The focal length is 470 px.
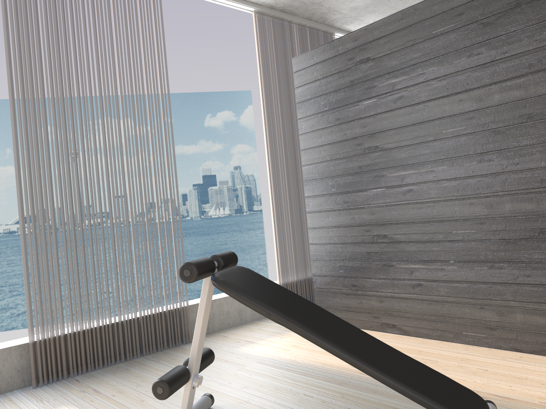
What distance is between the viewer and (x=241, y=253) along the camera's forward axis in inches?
1301

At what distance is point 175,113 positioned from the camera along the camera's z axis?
32.4m

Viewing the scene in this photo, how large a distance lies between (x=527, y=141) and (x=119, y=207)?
8.35 feet

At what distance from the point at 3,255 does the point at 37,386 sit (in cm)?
3131

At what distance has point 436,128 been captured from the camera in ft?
9.63

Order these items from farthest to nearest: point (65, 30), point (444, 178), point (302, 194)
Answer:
point (302, 194)
point (65, 30)
point (444, 178)

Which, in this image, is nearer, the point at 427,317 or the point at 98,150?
the point at 427,317

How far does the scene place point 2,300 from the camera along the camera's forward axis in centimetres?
2973

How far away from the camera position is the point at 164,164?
3.49 metres

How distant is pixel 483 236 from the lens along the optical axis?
2.76 meters

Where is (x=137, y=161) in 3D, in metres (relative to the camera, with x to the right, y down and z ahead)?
(-0.96, -0.30, 3.35)

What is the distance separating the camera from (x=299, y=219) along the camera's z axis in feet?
14.4

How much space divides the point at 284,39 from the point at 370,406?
340cm

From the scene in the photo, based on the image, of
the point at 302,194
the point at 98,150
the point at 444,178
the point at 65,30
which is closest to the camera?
the point at 444,178

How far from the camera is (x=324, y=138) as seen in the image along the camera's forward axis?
3.62m

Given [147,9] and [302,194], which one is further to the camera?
[302,194]

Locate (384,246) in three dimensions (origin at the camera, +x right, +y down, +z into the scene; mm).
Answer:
(769, 293, 3271)

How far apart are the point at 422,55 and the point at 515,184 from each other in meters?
0.99

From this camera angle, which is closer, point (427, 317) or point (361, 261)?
point (427, 317)

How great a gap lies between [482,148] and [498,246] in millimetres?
567

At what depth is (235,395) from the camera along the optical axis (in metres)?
2.40

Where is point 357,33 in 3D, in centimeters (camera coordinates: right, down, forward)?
(60, -121, 334)

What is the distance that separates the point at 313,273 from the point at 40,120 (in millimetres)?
2238
